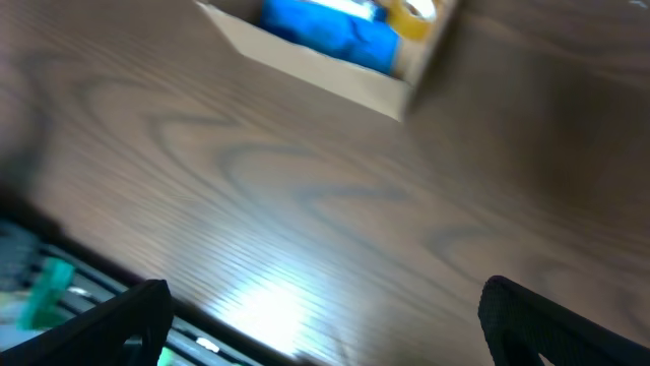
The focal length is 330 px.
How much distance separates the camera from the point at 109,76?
0.393 m

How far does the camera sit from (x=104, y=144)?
385mm

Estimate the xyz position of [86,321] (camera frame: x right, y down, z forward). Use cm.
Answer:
(-4.8, 2.8, 6.6)

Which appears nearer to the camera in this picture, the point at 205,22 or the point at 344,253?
the point at 344,253

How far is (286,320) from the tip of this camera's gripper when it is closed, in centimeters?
26.6

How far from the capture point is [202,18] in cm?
38.1

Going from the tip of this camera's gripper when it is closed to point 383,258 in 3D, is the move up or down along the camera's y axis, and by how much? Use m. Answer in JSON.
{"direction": "down", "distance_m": 0.042}

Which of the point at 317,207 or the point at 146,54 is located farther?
the point at 146,54

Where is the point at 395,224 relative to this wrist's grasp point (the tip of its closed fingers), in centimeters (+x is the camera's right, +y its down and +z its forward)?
(7.4, 0.8, 23.5)

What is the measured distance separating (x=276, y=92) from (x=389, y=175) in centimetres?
15.1

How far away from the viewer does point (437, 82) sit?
0.336m

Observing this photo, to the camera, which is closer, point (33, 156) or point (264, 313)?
point (264, 313)

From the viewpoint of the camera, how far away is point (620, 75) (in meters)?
0.312

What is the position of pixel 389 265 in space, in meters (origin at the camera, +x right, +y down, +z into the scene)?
(0.067, 0.084, 0.327)

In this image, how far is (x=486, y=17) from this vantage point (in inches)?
13.17

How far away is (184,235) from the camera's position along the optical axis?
1.183ft

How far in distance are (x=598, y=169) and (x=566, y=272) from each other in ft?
0.336

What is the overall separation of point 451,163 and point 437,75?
0.091 meters

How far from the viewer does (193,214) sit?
1.185ft

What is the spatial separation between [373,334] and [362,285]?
0.049 meters

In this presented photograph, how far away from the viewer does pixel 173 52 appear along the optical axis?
38.3 centimetres

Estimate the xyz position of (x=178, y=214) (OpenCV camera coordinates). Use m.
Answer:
(-0.159, 0.036, 0.364)

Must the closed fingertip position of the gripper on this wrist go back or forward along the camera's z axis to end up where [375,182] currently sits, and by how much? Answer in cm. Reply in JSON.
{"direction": "forward", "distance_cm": 24.1}

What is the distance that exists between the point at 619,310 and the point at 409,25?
32.3cm

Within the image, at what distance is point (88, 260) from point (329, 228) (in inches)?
11.05
